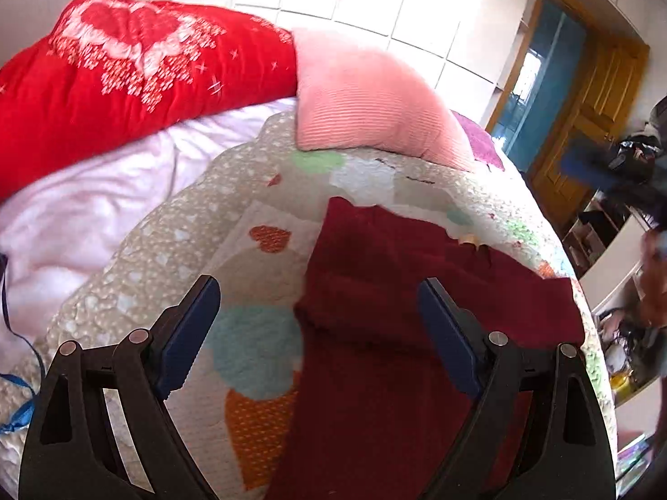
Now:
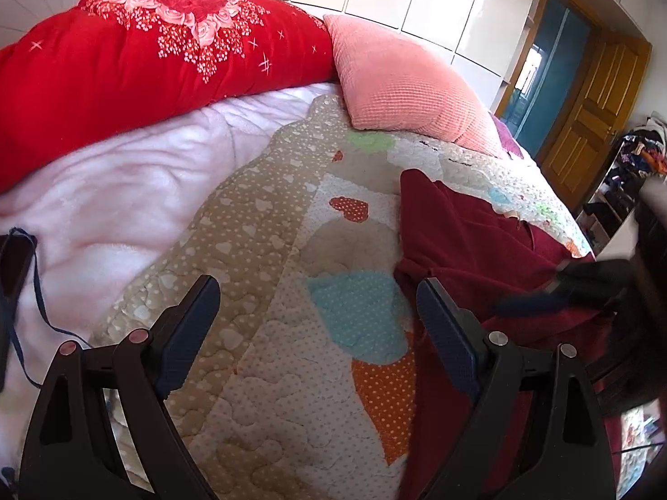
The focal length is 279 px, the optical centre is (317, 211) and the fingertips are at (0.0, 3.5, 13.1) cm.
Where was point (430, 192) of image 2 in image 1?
[353, 221]
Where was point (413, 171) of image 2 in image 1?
[336, 199]
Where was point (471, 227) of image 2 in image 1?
[409, 256]
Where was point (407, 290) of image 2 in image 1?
[305, 327]
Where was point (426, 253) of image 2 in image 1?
[332, 290]
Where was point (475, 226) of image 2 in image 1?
[414, 255]
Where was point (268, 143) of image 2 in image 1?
[205, 169]
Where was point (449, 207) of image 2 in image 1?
[377, 236]
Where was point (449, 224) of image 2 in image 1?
[373, 255]
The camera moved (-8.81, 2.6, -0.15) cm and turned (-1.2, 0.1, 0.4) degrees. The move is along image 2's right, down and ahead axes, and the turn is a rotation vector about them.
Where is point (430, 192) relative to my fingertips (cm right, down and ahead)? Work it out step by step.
Same point in image 1: (353, 221)
Lens distortion: too large to triangulate
Estimated depth ≈ 28.8 cm
Right of the camera ≈ 12.3 cm
Down from the camera ≈ -2.0 cm
Offset = (right, down, depth) − fingertips = (12.3, -2.0, 28.8) − (0.0, 3.5, 13.1) = (12.3, -5.5, 15.7) cm
Between the fingers? no
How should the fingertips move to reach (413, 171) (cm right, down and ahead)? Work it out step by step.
Same point in image 1: (336, 199)
Lens distortion: small
With the camera's turn undone = (336, 199) rotated by (1.2, -0.1, -0.4) degrees = (335, 193)
Shift in x = 335 − 413 = -78 px
Pixels from centre = 335 − 317 = 18 px
Depth = (focal length × move right − pixels from centre × move ahead) / shift = (279 × (-8.81) − 18 × (-0.15)) / (-78) = (-2457.99 − (-2.7)) / (-78) = -2455.29 / (-78) = 31.5 cm
Right of the camera ≈ 11.3 cm
Down from the camera ≈ -4.7 cm
Offset = (right, down, depth) − fingertips = (11.3, -4.7, 31.5) − (0.0, 3.5, 13.1) = (11.3, -8.2, 18.4) cm
Between the fingers? no
